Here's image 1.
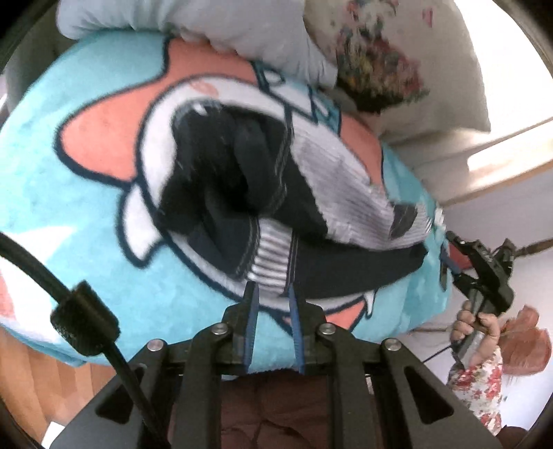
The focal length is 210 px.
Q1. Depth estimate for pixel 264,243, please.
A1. Approx. 153mm.

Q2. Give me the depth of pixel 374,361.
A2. Approx. 61mm.

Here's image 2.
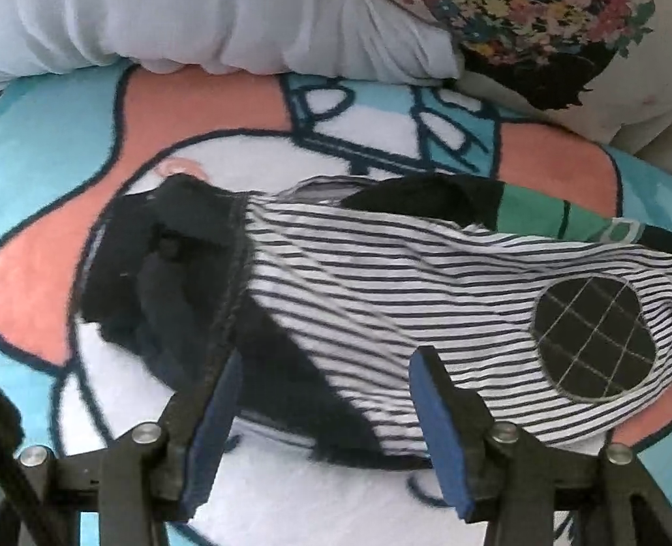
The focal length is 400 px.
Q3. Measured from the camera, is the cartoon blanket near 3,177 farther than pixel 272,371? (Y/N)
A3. Y.

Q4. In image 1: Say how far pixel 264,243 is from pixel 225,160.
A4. Approx. 65mm.

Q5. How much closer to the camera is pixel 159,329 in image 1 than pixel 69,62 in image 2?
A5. 103mm.

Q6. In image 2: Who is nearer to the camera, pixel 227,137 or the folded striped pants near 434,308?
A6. The folded striped pants near 434,308.

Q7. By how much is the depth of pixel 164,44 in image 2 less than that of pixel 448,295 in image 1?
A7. 337mm.

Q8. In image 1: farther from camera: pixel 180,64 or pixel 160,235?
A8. Pixel 180,64.

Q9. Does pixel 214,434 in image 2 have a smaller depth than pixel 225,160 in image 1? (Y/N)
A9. Y.

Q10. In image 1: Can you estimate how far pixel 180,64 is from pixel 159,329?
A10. Approx. 272mm.

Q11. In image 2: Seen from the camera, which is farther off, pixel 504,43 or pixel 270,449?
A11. Pixel 504,43.

